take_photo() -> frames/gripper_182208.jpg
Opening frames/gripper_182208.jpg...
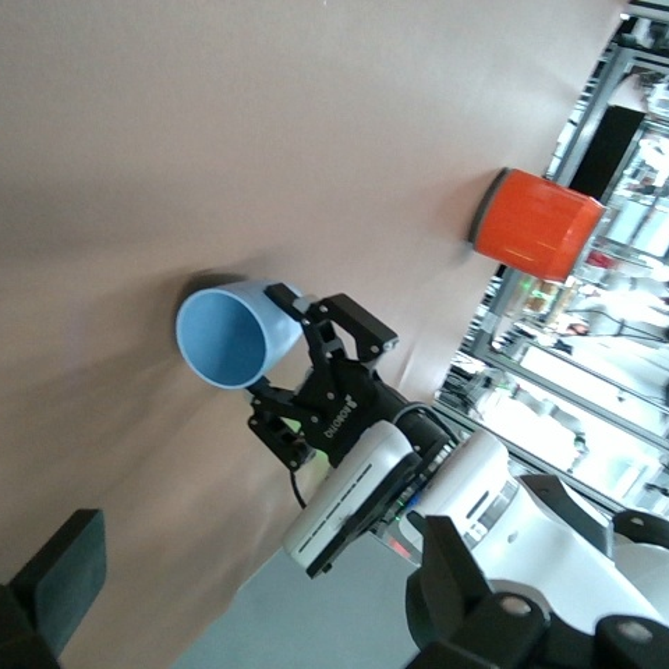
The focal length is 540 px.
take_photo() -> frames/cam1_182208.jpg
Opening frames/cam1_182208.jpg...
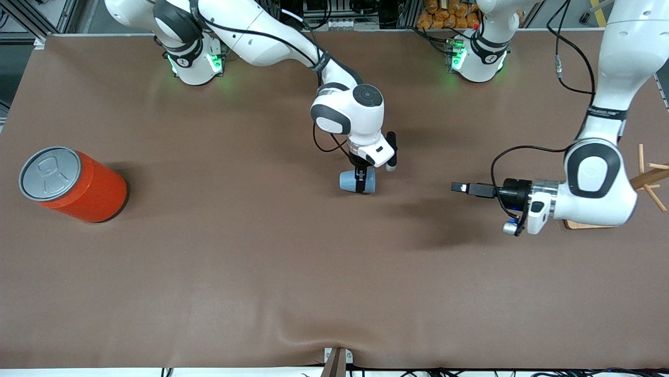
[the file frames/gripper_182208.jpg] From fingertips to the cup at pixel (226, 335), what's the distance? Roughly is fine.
About 12 inches
